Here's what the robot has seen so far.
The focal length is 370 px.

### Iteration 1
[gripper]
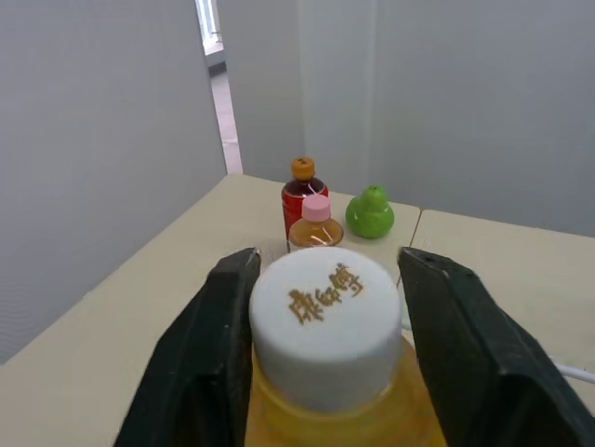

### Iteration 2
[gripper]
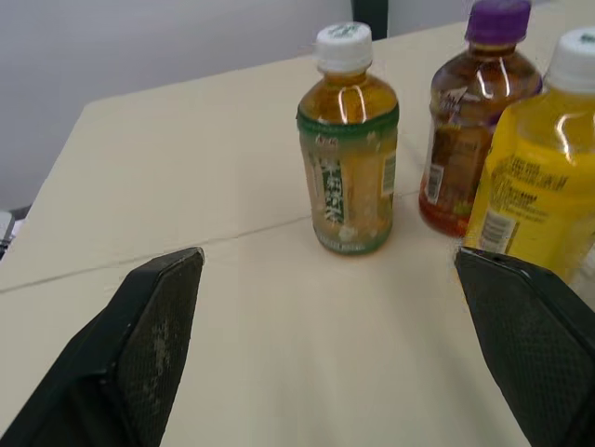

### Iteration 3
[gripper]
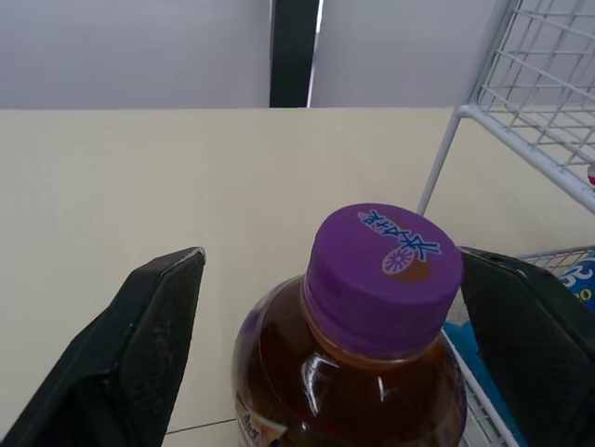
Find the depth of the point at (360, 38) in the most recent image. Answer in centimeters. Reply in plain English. The distance between the camera and the point at (360, 38) in the most recent image comes out to 61.5cm.
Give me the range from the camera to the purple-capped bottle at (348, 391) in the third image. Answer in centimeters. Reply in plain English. The camera is separated from the purple-capped bottle at (348, 391) in the third image by 7.1cm.
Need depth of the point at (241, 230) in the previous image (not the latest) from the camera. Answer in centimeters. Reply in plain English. The image puts the point at (241, 230) in the previous image (not the latest) at a depth of 32.0cm.
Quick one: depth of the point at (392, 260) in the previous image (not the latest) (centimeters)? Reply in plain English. The point at (392, 260) in the previous image (not the latest) is at a depth of 27.0cm.
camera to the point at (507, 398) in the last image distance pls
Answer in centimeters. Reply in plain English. The distance from the camera to the point at (507, 398) in the last image is 7.8cm.
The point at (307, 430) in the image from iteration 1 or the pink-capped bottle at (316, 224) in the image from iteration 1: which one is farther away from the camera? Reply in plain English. When the point at (307, 430) in the image from iteration 1 and the pink-capped bottle at (316, 224) in the image from iteration 1 are compared by camera distance, the farther is the pink-capped bottle at (316, 224) in the image from iteration 1.
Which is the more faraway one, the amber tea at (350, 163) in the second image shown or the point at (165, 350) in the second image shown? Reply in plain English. Between the amber tea at (350, 163) in the second image shown and the point at (165, 350) in the second image shown, the object deeper in the scene is the amber tea at (350, 163) in the second image shown.
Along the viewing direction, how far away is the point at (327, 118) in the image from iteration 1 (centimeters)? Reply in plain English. The point at (327, 118) in the image from iteration 1 sits 79.5cm from the camera.
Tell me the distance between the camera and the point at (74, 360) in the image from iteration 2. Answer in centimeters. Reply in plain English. The distance from the camera to the point at (74, 360) in the image from iteration 2 is 5.7cm.
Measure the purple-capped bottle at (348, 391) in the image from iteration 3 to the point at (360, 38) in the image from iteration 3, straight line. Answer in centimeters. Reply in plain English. Taking depth into account, the purple-capped bottle at (348, 391) in the image from iteration 3 and the point at (360, 38) in the image from iteration 3 are 65.2cm apart.
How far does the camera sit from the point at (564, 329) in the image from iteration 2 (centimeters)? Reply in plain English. Measured from the camera, the point at (564, 329) in the image from iteration 2 is 6.2cm away.
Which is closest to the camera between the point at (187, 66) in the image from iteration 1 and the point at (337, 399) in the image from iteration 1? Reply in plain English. Between the point at (187, 66) in the image from iteration 1 and the point at (337, 399) in the image from iteration 1, the one more in the foreground is the point at (337, 399) in the image from iteration 1.
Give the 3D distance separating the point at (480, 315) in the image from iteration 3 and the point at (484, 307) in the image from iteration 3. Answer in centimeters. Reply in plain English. A straight line from the point at (480, 315) in the image from iteration 3 to the point at (484, 307) in the image from iteration 3 would be 0.3cm long.
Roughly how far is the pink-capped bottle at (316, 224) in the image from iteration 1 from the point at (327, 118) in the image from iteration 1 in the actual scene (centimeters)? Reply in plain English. A straight line from the pink-capped bottle at (316, 224) in the image from iteration 1 to the point at (327, 118) in the image from iteration 1 would be 46.9cm long.
